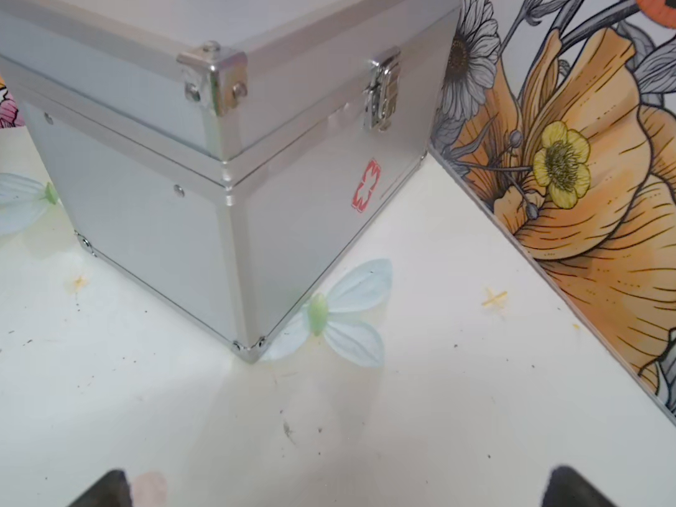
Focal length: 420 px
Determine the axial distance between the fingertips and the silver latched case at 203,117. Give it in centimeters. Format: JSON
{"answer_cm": 9.3}

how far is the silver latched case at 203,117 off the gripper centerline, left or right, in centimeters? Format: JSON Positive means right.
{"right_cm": -5.0}

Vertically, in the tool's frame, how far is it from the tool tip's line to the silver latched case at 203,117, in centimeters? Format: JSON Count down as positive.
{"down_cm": -6.0}

